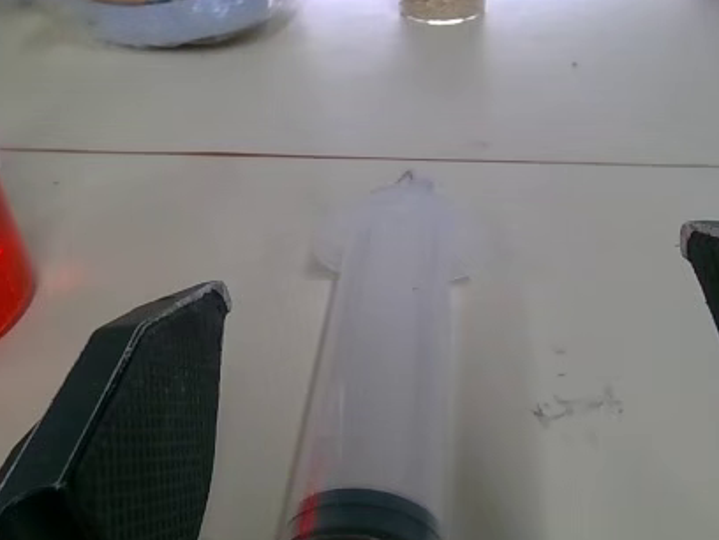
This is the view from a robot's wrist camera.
Operator: How much greater is the camera distance to pixel x=268, y=179 than to pixel x=575, y=405 in cm?
Robot: 11.0
Operator: how far away is pixel x=192, y=329 from the camera in this shot
(in cm)
Robot: 9.0
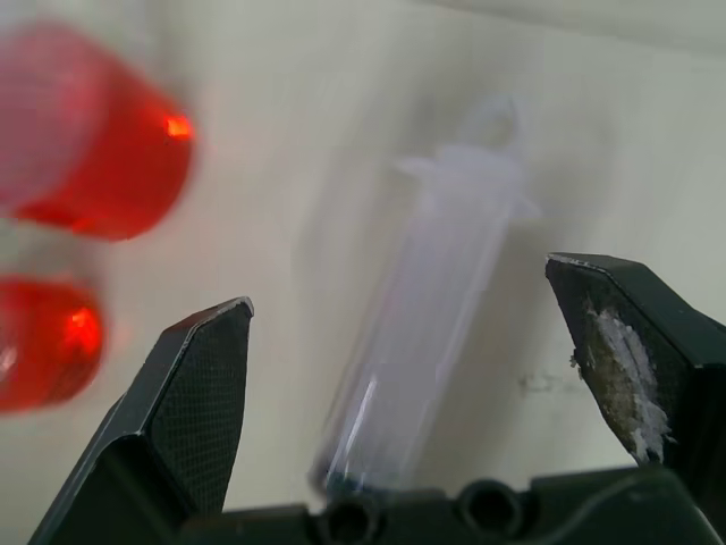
Operator: How much greater is the camera distance to pixel x=317, y=278 than to pixel x=124, y=478 in cm?
Robot: 9.2
Operator: how far away is pixel x=373, y=87 from the camera in this shot
(in cm)
Robot: 16.2
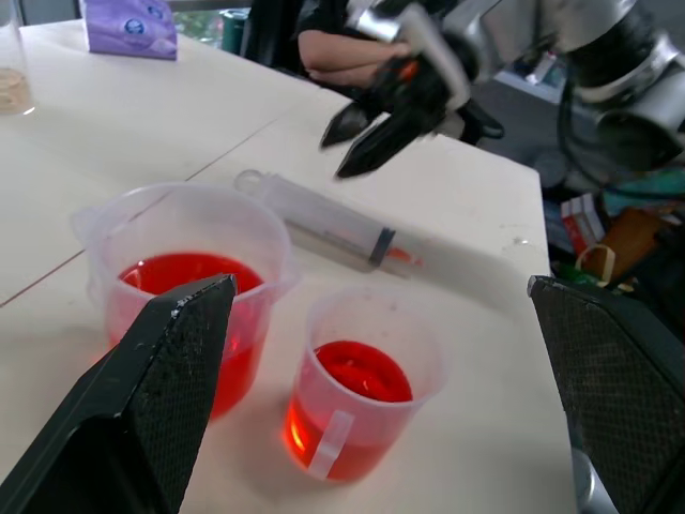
Operator: how far away is pixel x=466, y=44 from the camera in this shot
(in cm)
Robot: 28.8
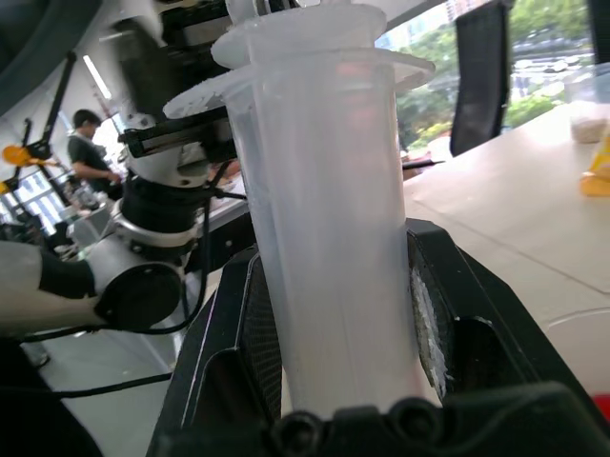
Operator: how far away is pixel x=125, y=199 from the camera in this shot
(in cm)
Robot: 28.4
